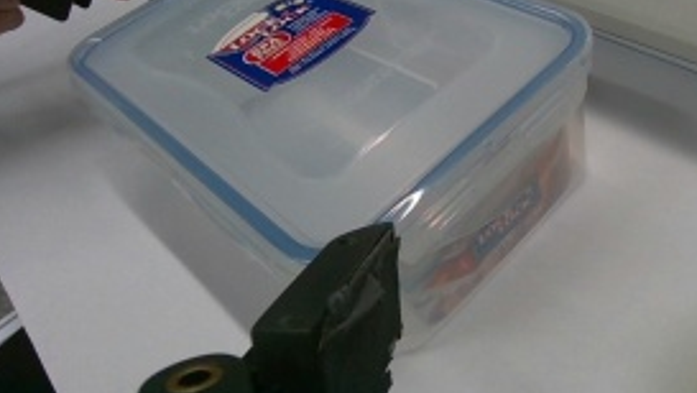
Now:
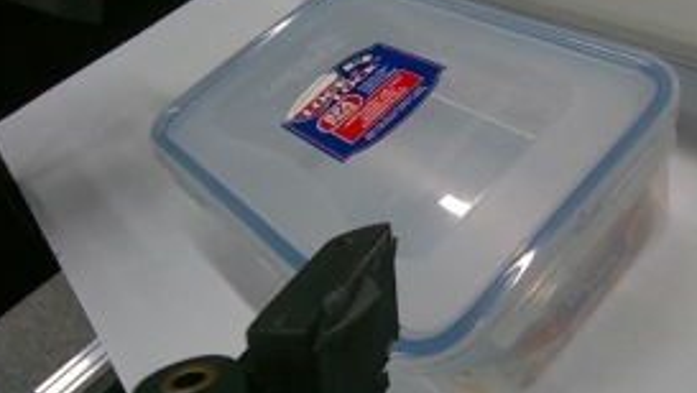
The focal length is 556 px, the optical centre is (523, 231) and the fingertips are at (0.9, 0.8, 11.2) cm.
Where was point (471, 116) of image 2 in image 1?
[394, 55]
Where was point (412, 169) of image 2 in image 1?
[332, 100]
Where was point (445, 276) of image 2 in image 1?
[351, 195]
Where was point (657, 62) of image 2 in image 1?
[574, 16]
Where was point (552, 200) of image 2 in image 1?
[463, 131]
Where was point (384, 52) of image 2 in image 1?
out of view
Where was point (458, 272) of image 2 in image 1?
[364, 191]
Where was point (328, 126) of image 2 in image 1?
[253, 59]
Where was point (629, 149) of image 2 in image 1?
[539, 88]
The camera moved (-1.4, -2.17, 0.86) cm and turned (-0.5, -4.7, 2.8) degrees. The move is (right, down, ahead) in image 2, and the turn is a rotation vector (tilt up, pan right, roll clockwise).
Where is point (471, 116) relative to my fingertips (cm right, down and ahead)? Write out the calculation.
Match in image 1: (394, 55)
Lens distortion: small
Without the rotation = (394, 55) rotated by (0.5, 4.7, -2.8) degrees = (433, 58)
Parallax in y = 58 - 116 = -58 px
Pixels from centre = 58 - 231 = -173 px
Depth = (focal length * move down - pixels from centre * move ahead) / parallax = (556 * (-2.17) - (-173) * 0.86) / (-58) = (-1206.52 - (-148.78)) / (-58) = -1057.74 / (-58) = 18.2 cm
Right of the camera = (x - centre x) * depth / focal length = (471 - 523) * 18.2 / 556 = -1.7 cm
Down from the camera = (y - centre y) * depth / focal length = (116 - 231) * 18.2 / 556 = -3.8 cm
Offset = (right, down, depth) - fingertips = (-1.7, -3.8, 18.2) - (0.9, 0.8, 11.2) = (-2.6, -4.6, 7.0) cm
Would closing now pinch that exact spot? no
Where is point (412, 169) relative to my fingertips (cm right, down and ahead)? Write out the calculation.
Match in image 1: (332, 100)
Lens distortion: small
Without the rotation = (332, 100) rotated by (0.5, 4.7, -2.8) degrees = (375, 106)
Parallax in y = 106 - 169 = -63 px
Pixels from centre = 106 - 231 = -125 px
Depth = (focal length * move down - pixels from centre * move ahead) / parallax = (556 * (-2.17) - (-125) * 0.86) / (-63) = (-1206.52 - (-107.5)) / (-63) = -1099.02 / (-63) = 17.4 cm
Right of the camera = (x - centre x) * depth / focal length = (412 - 523) * 17.4 / 556 = -3.5 cm
Down from the camera = (y - centre y) * depth / focal length = (169 - 231) * 17.4 / 556 = -1.9 cm
Offset = (right, down, depth) - fingertips = (-3.5, -1.9, 17.4) - (0.9, 0.8, 11.2) = (-4.4, -2.7, 6.2) cm
Would closing now pinch that exact spot? no
